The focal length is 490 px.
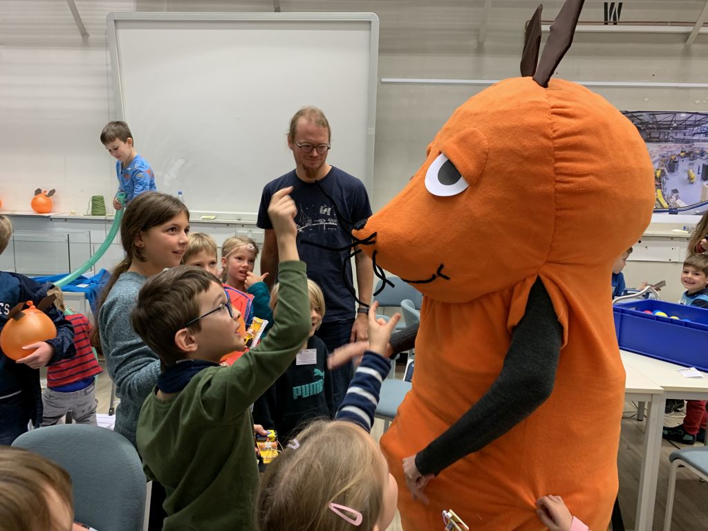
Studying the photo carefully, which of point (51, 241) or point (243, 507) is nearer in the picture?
point (243, 507)

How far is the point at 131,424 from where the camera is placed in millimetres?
1401

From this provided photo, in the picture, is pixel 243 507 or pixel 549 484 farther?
pixel 243 507

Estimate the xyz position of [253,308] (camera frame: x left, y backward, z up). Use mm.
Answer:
(486, -2361, -205)

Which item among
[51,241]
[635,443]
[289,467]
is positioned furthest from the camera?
[51,241]

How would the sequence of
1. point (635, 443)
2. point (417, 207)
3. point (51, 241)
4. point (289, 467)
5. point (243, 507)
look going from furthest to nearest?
point (51, 241), point (635, 443), point (243, 507), point (417, 207), point (289, 467)

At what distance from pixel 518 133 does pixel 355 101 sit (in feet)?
10.9

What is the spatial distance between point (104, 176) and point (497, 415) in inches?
188

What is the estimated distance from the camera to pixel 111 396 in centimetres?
305

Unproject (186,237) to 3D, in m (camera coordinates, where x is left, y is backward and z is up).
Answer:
(0.53, -1.54, 0.09)

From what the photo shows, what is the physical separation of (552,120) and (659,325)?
5.66ft

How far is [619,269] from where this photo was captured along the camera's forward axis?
9.80 ft

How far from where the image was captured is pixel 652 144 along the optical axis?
434cm

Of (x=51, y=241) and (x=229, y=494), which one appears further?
(x=51, y=241)

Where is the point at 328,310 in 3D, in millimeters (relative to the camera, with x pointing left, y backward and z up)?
(113, -2137, -195)

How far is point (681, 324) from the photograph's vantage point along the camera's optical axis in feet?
6.82

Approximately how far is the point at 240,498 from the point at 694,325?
6.32 ft

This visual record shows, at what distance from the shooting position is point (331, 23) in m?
3.83

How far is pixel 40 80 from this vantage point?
465cm

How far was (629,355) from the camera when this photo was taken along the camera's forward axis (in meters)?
2.25

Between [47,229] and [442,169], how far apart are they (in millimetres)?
4800

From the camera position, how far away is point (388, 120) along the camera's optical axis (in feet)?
14.6

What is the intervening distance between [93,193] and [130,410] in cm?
394
